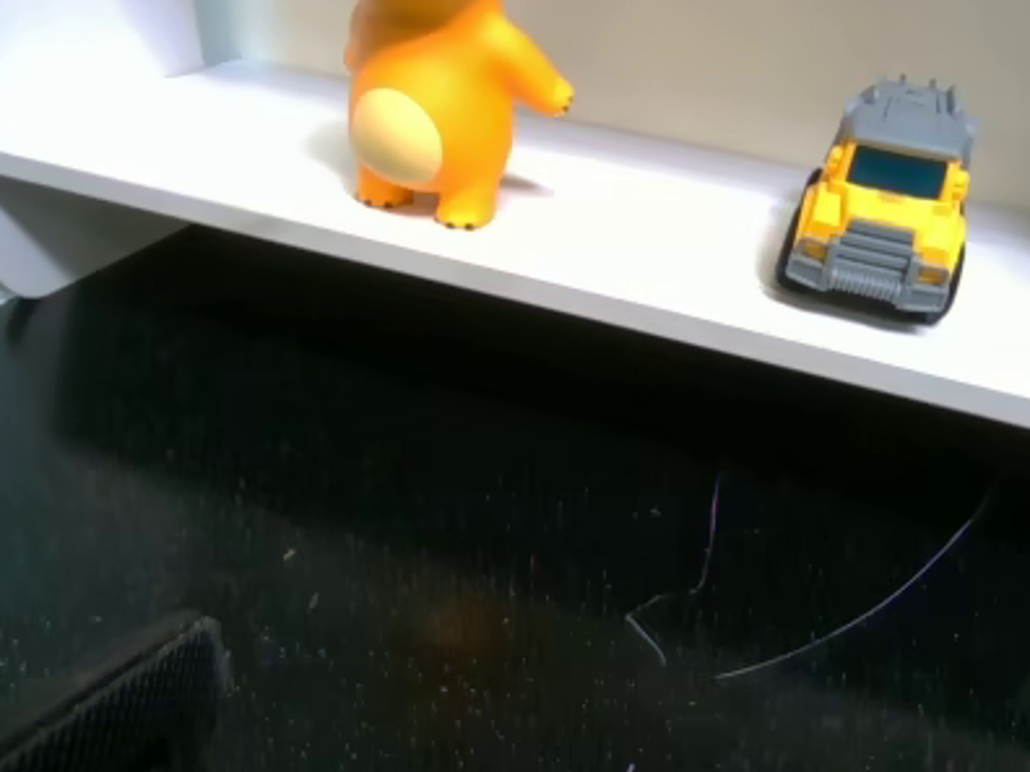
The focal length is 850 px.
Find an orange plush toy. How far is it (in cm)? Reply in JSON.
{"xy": [443, 58], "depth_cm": 30.8}
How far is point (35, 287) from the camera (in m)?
0.445
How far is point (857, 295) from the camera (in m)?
0.318
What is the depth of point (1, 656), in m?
0.263
